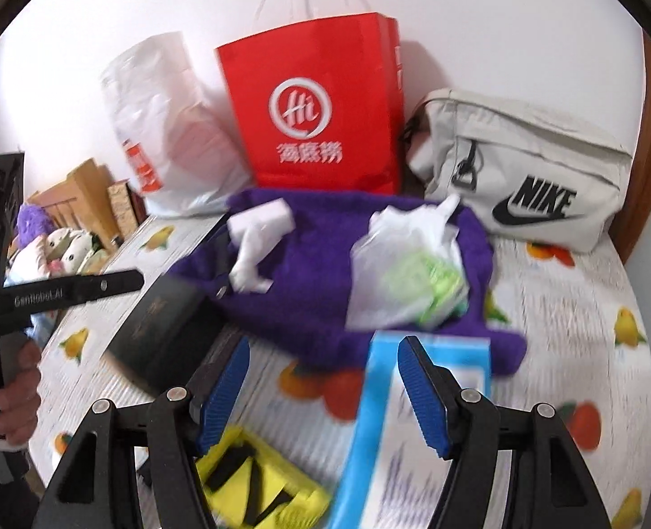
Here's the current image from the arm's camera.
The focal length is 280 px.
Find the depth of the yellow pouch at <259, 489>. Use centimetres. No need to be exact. approximately 15 cm
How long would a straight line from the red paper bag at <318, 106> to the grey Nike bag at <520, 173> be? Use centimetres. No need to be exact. approximately 26 cm
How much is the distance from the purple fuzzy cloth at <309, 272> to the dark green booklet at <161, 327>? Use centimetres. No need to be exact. approximately 17 cm
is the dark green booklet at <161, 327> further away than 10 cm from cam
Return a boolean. true
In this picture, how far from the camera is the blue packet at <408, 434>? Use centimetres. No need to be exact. approximately 14 cm
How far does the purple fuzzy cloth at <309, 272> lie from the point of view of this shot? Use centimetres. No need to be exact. approximately 32 cm
